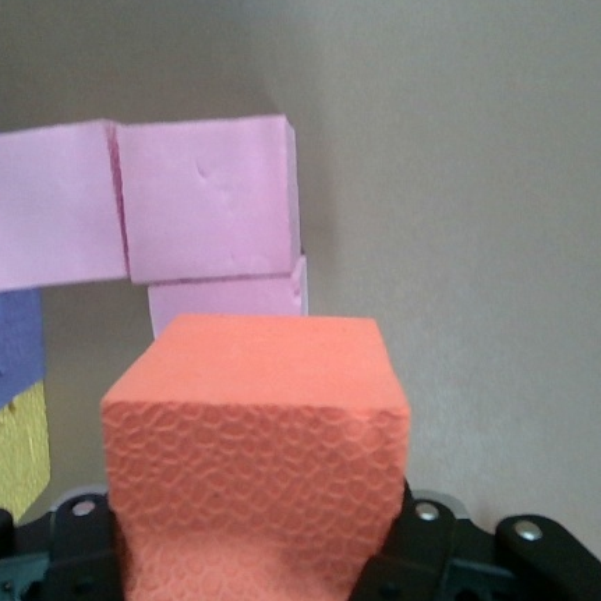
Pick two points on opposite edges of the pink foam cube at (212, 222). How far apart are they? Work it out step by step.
Physical size ≈ 5.7 cm
Edge pixels: (204, 121), (217, 277)
Apparent size = √((217 − 204)² + (277 − 121)²) = 157 px
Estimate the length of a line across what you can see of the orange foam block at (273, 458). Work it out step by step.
Physical size ≈ 5.9 cm
Edge pixels: (106, 458), (405, 458)
Apparent size = 405 − 106 = 299 px
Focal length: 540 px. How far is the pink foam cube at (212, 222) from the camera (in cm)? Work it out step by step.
Depth = focal length × physical size / apparent size = 540 × 5.7 / 157 = 19.6 cm
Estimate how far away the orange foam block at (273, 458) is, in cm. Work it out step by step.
Depth = focal length × physical size / apparent size = 540 × 5.9 / 299 = 10.7 cm
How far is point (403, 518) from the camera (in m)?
0.111
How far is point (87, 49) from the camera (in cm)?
25.0
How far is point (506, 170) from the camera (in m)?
0.254
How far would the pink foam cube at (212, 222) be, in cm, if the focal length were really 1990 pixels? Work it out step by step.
Depth = focal length × physical size / apparent size = 1990 × 5.7 / 157 = 72.2 cm
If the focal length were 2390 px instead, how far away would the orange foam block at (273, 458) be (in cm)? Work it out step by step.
Depth = focal length × physical size / apparent size = 2390 × 5.9 / 299 = 47.2 cm
